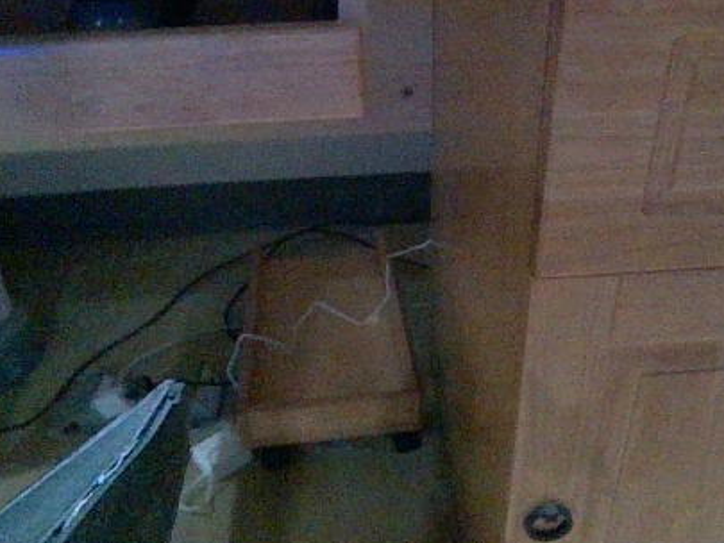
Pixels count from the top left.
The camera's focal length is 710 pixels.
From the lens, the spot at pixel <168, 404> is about four inches away.
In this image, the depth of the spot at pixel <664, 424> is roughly twenty-one inches.
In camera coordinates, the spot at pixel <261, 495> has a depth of forty-one inches.
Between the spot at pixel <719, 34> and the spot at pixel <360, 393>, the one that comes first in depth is the spot at pixel <719, 34>.
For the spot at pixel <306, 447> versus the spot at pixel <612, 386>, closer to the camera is the spot at pixel <612, 386>.
